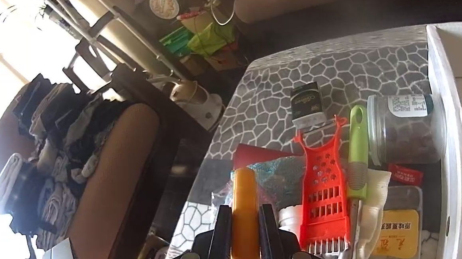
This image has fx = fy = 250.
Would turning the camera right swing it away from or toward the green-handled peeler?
toward

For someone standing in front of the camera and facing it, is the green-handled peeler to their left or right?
left

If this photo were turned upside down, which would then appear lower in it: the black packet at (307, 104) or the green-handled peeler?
the black packet

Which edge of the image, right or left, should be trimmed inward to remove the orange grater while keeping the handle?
right

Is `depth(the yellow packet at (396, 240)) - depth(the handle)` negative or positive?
positive

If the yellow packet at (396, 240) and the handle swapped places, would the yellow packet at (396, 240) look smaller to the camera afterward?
no

